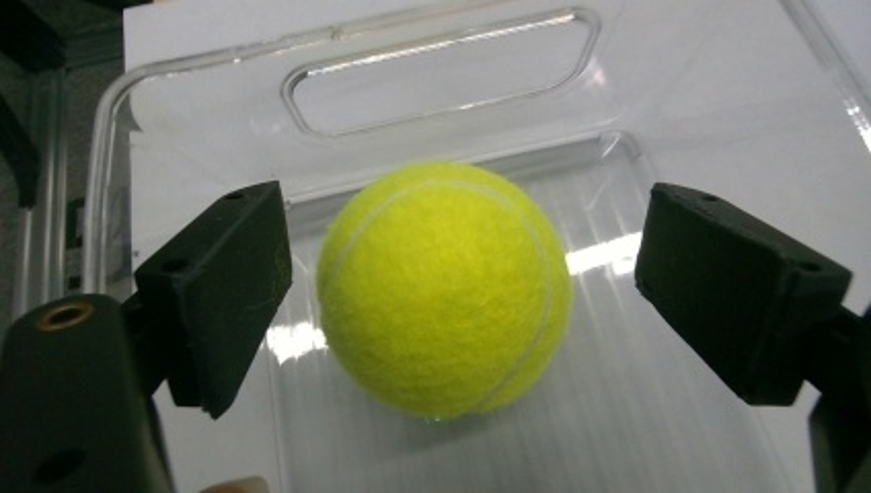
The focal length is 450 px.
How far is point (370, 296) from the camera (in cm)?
9.6
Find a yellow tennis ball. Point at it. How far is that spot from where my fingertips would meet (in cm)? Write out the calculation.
Where the fingertips would meet: at (455, 227), depth ≈ 10.8 cm
Yellow tennis ball: at (444, 286), depth ≈ 9.2 cm
Forward = object depth − fingertip depth = 9.2 − 10.8 = -1.6 cm
Right of the fingertips ≈ -0.3 cm
Down from the fingertips ≈ 1.3 cm
Total distance = √(forward² + right² + down²) = √((-1.6)² + (-0.3)² + 1.3²) = 2.1 cm
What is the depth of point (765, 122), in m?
0.174
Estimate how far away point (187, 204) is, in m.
0.170
